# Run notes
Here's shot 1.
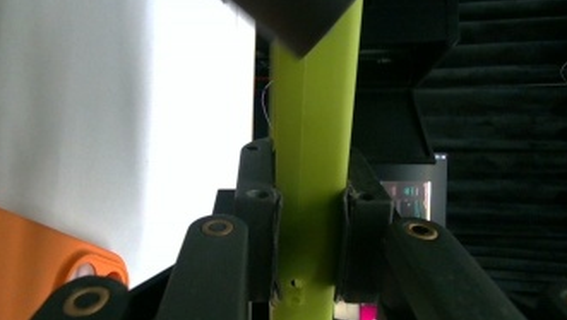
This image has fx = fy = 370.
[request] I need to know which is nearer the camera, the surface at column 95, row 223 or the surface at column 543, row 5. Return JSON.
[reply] {"value": "surface at column 95, row 223"}
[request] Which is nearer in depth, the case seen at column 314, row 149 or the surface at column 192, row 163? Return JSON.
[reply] {"value": "case seen at column 314, row 149"}
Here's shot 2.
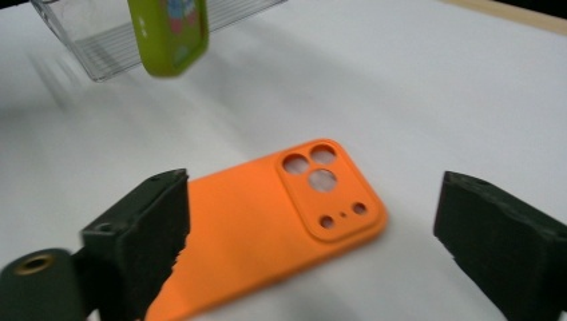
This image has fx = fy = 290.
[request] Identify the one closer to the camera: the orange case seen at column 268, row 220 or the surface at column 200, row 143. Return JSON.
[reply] {"value": "orange case seen at column 268, row 220"}
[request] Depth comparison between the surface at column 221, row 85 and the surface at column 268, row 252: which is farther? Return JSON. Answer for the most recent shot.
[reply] {"value": "surface at column 221, row 85"}
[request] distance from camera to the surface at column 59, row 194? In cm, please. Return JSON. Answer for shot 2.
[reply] {"value_cm": 19.2}
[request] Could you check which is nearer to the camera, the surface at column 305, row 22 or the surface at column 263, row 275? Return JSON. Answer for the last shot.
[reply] {"value": "surface at column 263, row 275"}
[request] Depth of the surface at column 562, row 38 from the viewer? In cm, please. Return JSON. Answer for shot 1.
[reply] {"value_cm": 175.9}
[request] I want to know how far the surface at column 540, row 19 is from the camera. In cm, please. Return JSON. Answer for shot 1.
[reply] {"value_cm": 177.0}
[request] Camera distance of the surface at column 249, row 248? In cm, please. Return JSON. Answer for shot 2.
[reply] {"value_cm": 14.9}
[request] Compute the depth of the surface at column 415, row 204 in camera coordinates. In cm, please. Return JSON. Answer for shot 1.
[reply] {"value_cm": 160.7}
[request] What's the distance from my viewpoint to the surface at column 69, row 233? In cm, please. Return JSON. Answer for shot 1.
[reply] {"value_cm": 14.8}
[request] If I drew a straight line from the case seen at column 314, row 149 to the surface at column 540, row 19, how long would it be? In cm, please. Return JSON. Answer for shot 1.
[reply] {"value_cm": 217.0}
